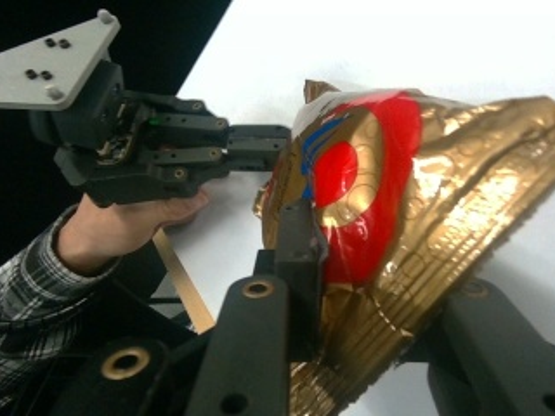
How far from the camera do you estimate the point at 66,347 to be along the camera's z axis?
41.7 cm

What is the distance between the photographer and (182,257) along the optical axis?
300 millimetres

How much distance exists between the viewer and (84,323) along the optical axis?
417 millimetres

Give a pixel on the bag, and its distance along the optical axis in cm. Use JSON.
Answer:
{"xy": [446, 198], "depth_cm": 6.5}

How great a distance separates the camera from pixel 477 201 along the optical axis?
0.06m

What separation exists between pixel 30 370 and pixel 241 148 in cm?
35.6

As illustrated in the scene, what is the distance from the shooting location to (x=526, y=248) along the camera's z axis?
0.402 ft

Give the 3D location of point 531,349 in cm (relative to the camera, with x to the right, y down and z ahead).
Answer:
(3.8, 2.1, 5.3)

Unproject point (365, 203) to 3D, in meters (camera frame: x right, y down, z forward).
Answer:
(0.018, -0.001, 0.075)

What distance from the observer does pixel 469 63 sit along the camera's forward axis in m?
0.17

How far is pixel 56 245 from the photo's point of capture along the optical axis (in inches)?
13.39

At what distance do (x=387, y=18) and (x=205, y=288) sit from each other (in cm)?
20.8

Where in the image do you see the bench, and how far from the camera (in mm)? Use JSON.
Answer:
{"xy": [550, 59], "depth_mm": 138}

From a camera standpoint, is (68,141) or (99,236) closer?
(68,141)

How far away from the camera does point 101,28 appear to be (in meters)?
0.22

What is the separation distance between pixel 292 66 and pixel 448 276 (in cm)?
24.6

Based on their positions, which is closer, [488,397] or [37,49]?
[488,397]

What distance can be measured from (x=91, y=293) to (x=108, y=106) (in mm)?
220
